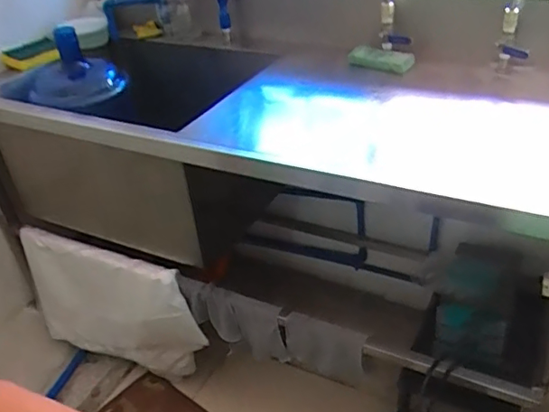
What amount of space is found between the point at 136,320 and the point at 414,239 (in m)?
0.98

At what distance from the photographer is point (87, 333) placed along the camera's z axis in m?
1.54

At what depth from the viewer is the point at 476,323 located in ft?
4.15

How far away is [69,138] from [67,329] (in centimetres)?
73.5

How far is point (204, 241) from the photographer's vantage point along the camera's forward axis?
163.0 centimetres

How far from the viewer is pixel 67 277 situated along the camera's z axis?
4.680 ft

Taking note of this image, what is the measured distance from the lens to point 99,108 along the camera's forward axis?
3.674ft

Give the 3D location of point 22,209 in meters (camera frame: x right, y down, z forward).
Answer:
(-0.680, 0.008, 1.471)

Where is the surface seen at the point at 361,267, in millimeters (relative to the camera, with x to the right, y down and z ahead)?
(284, 202, 1756)

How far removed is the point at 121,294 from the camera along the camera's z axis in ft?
4.30

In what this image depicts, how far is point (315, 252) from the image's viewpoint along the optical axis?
70.43 inches

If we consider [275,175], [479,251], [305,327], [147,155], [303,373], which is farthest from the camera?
[303,373]

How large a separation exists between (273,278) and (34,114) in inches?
38.24

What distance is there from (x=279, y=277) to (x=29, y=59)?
3.295 ft

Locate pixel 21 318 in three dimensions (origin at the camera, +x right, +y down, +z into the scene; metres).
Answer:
(-0.765, 0.340, 1.649)

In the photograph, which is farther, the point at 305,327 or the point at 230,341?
the point at 230,341

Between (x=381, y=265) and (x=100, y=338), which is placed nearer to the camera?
(x=100, y=338)

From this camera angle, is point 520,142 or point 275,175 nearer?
point 275,175

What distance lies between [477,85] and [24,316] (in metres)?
1.42

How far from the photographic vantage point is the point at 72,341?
1.59m

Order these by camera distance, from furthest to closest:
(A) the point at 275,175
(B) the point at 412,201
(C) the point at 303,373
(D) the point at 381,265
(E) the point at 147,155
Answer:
(D) the point at 381,265, (C) the point at 303,373, (E) the point at 147,155, (A) the point at 275,175, (B) the point at 412,201

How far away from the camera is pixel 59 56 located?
4.238 ft

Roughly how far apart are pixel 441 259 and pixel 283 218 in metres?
0.51
